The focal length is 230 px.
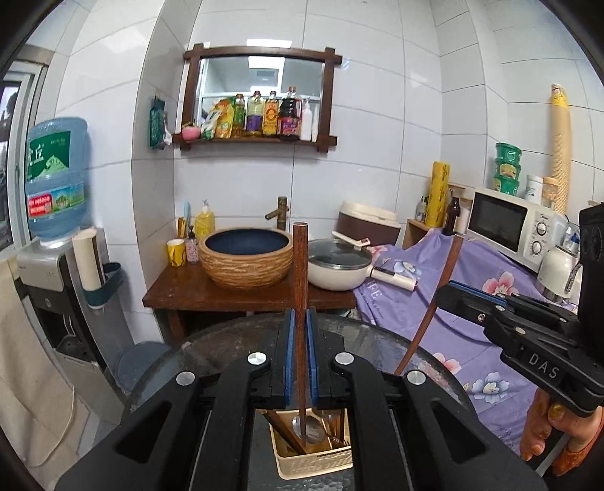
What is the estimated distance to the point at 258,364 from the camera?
0.246ft

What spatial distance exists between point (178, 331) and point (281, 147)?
92.5 centimetres

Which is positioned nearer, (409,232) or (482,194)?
(482,194)

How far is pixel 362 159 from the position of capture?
109.5 centimetres

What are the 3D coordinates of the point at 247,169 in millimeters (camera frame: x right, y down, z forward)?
(-259, -400, 1024)

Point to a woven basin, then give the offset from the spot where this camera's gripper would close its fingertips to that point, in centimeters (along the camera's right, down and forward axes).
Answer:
[245,260], offset (-17.9, -1.4, 59.7)

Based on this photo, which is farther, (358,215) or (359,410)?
(358,215)

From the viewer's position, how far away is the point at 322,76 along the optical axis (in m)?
0.889

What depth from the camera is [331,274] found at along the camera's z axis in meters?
0.786

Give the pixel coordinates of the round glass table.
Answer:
[226, 340]

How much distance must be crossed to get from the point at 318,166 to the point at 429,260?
27.23 inches

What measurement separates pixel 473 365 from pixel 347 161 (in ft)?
3.469

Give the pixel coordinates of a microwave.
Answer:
(509,226)

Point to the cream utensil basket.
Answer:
(313, 458)

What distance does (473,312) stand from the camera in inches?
4.36

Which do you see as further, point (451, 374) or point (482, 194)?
point (482, 194)

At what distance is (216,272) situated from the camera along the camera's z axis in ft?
2.499

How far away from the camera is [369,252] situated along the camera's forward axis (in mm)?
907

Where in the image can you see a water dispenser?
(52, 234)

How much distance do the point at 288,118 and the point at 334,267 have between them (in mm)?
645

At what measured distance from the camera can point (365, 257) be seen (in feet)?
2.798

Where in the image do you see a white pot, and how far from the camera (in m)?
(334, 274), 0.784 m

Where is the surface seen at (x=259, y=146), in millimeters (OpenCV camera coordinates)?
(-198, -505, 993)
